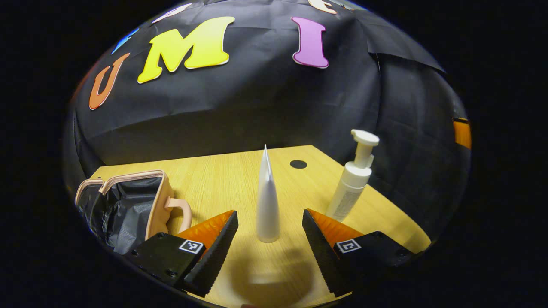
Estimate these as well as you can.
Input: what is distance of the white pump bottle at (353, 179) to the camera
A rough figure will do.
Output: 0.16 m
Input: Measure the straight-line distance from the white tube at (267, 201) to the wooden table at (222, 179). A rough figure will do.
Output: 0.23 m
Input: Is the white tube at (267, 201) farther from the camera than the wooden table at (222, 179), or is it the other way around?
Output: The wooden table
